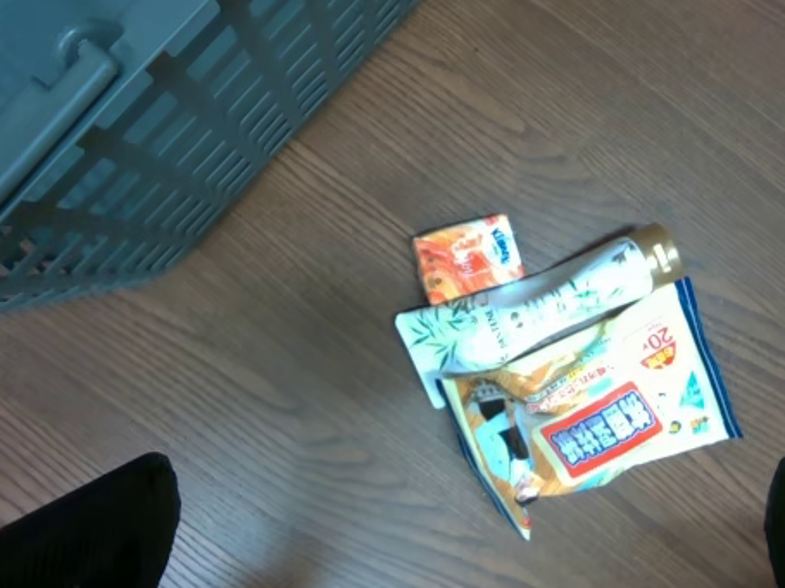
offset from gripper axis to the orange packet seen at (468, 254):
right 0.002 m / down 0.087 m
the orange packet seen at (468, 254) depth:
0.416 m
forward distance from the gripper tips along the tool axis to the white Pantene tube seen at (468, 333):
0.284 m
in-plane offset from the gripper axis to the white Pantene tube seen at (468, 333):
right 0.002 m / down 0.137 m
